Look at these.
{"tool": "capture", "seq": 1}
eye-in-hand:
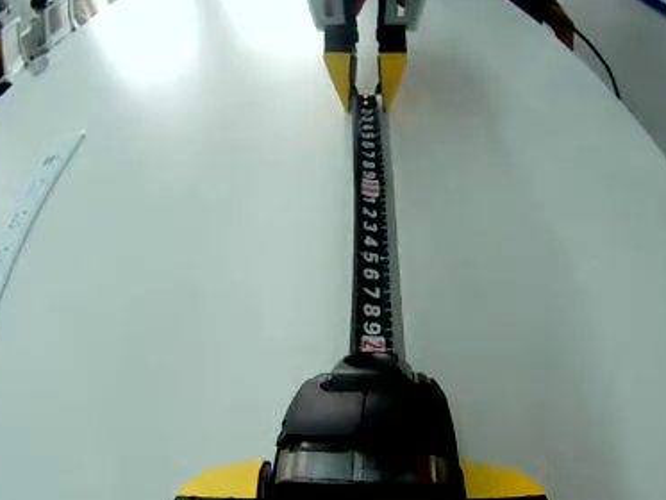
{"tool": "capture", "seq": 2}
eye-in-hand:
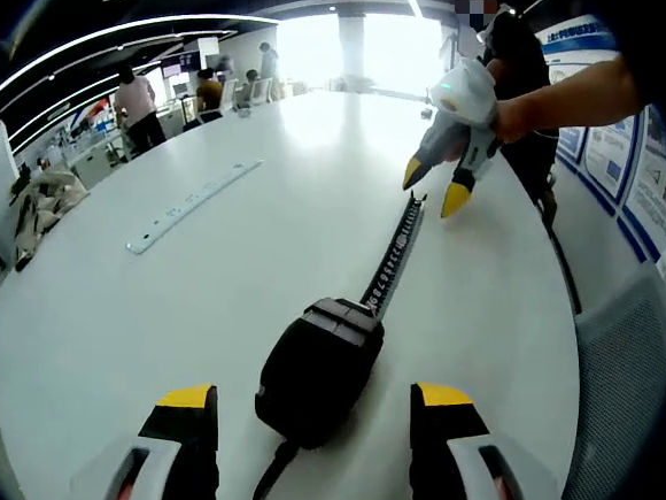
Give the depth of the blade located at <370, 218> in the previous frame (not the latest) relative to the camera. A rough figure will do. 0.21 m
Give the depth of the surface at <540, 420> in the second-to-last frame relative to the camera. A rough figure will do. 0.14 m
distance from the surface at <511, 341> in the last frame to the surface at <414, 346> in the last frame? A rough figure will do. 0.11 m
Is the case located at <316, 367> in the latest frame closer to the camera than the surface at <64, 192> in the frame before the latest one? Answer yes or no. Yes
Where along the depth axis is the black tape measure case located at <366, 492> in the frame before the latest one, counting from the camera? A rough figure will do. 0.06 m
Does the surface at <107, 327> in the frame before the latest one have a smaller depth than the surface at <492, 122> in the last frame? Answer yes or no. Yes
